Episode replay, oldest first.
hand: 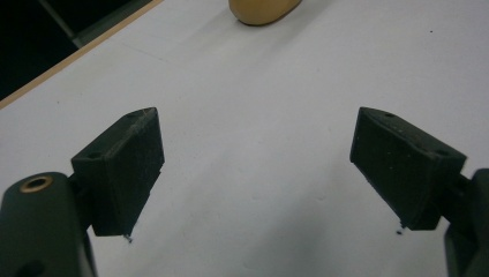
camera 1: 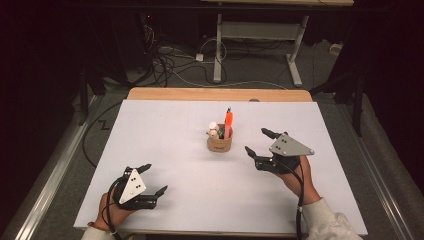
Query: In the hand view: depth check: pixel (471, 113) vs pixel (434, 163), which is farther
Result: pixel (471, 113)
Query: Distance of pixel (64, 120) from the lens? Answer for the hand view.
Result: 258 millimetres
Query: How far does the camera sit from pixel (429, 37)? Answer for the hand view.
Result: 185 millimetres
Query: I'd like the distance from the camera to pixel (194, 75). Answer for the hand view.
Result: 242 millimetres
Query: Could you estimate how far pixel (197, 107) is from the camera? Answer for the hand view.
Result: 210 millimetres
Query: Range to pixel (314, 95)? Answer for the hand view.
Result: 182 millimetres
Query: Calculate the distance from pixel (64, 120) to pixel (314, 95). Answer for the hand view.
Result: 251 millimetres
